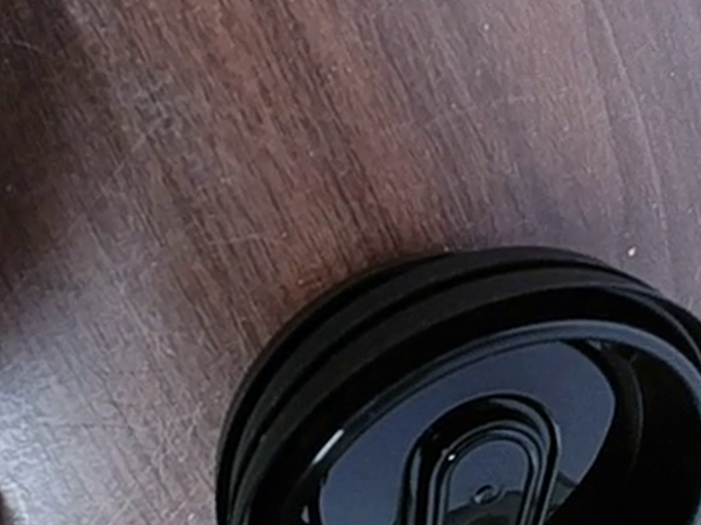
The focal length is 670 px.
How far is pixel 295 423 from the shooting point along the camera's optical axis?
8.5 centimetres

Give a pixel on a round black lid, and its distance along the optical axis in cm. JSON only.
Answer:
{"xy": [486, 460], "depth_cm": 11.1}

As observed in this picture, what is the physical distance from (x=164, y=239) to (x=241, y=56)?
40mm

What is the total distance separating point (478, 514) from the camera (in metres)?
0.114

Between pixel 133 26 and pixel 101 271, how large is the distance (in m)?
0.050

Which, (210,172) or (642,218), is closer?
(210,172)

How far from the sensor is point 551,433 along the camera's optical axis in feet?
0.375

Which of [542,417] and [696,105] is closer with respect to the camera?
[542,417]

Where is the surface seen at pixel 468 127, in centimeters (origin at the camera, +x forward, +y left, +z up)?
(13.8, -2.5, 2.8)

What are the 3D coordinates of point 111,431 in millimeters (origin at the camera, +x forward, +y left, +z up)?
(135, 50, -37)

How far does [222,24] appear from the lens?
125 millimetres

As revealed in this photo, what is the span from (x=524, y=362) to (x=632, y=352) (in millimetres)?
18

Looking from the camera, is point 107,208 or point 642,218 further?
point 642,218

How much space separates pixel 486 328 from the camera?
0.085 meters

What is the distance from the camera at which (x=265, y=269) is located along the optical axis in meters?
0.135

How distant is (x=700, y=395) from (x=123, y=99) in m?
0.117

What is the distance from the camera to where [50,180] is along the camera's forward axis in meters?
0.123

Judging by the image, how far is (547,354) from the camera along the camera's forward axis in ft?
0.360
